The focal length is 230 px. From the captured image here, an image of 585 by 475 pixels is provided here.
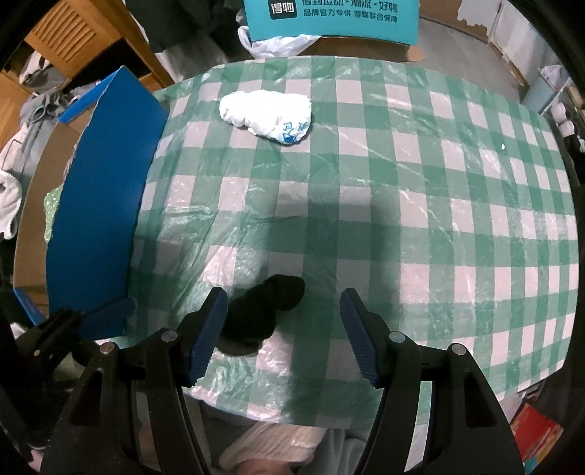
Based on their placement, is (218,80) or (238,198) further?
(218,80)

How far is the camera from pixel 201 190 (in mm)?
214

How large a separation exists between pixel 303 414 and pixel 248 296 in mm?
115

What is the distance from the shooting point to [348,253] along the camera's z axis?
19.3cm

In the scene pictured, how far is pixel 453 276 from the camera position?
16.9 cm

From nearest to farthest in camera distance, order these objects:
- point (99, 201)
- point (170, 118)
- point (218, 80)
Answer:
point (99, 201) < point (218, 80) < point (170, 118)

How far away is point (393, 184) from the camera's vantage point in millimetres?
198

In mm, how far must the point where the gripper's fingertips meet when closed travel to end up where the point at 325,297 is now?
69

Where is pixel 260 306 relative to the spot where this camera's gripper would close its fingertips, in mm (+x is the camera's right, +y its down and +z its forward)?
(-18, 16, 34)

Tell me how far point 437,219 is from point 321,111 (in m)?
0.167

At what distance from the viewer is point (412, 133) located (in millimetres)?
200

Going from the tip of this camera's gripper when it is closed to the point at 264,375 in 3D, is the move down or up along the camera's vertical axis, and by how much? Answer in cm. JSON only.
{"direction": "down", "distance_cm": 8.4}

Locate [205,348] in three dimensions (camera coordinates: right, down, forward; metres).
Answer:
(-0.032, 0.046, 0.080)

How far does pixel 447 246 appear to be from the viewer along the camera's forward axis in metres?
0.177

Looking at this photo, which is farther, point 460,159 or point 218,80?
point 218,80

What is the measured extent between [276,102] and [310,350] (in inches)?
8.88

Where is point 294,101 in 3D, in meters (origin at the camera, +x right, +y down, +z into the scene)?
(0.010, -0.127, 0.185)

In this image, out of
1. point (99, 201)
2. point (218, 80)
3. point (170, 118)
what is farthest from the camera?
point (170, 118)

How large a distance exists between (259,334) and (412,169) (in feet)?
0.691

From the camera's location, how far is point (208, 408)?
275 millimetres

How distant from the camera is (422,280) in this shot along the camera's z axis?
17.5cm

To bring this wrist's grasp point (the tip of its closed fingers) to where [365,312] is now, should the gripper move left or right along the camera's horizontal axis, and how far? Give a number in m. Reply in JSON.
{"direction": "right", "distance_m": 0.035}

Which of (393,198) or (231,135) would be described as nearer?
(393,198)

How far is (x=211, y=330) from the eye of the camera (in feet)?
0.298

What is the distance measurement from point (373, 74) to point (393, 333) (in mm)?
277

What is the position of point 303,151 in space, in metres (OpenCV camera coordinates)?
(0.021, -0.086, 0.217)

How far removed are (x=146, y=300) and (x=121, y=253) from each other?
66mm
